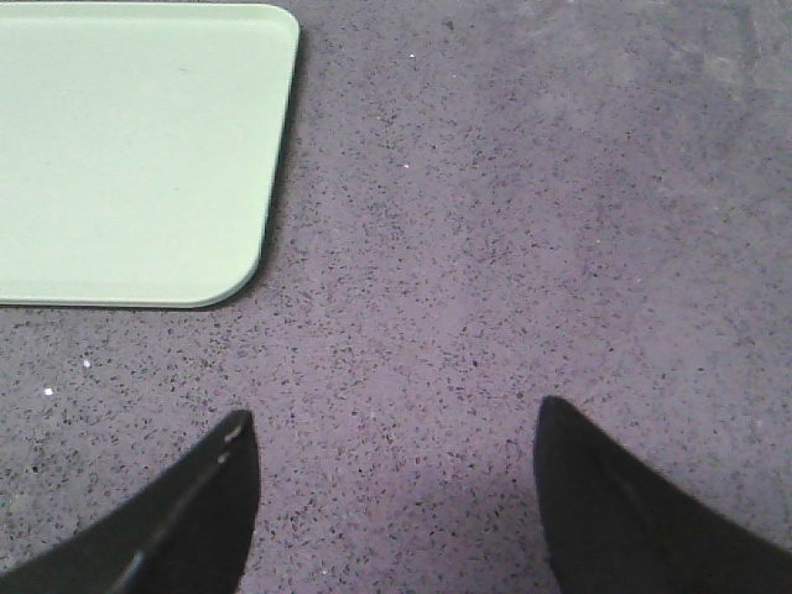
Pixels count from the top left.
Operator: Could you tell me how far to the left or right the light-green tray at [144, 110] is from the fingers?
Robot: left 17.4 cm
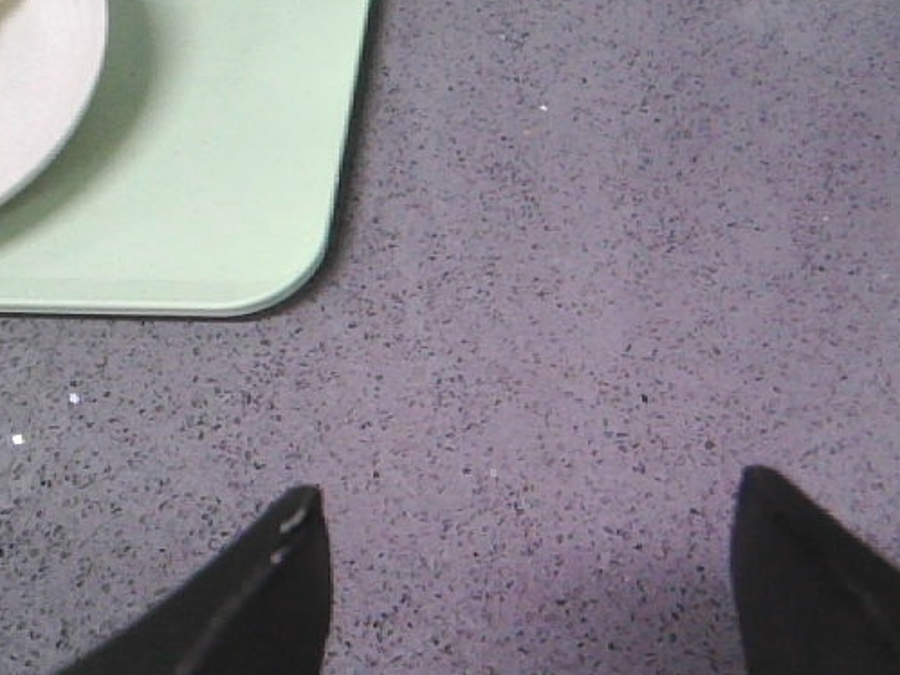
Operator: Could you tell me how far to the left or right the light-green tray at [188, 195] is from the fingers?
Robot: left 14.0 cm
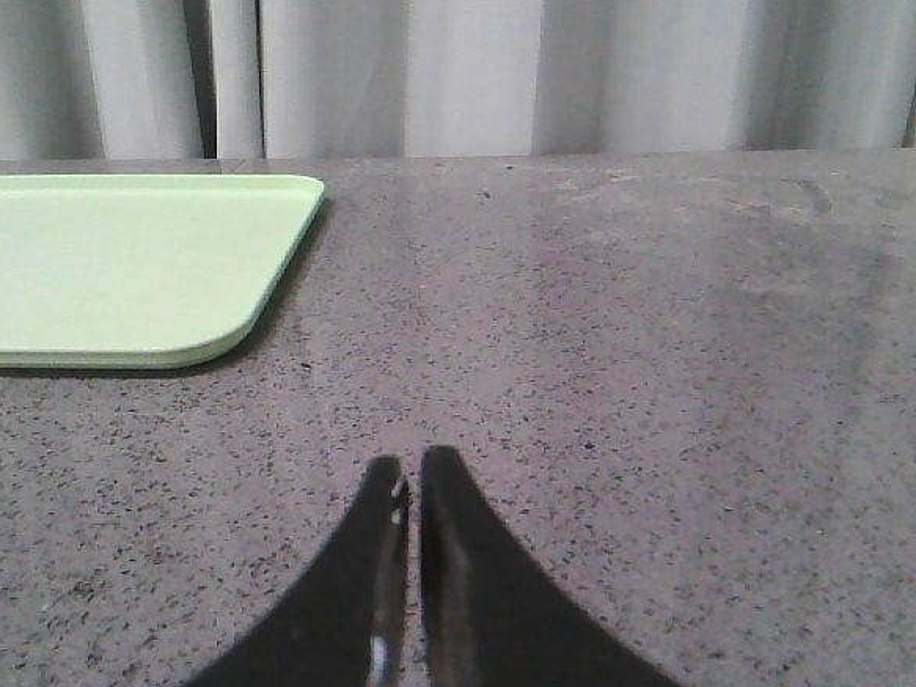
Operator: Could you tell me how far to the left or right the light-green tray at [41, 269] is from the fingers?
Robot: left 20.8 cm
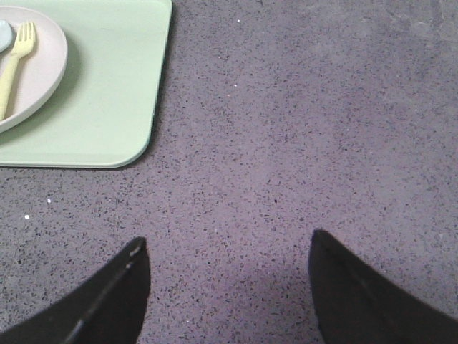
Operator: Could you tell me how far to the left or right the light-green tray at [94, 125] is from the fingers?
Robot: left 13.8 cm
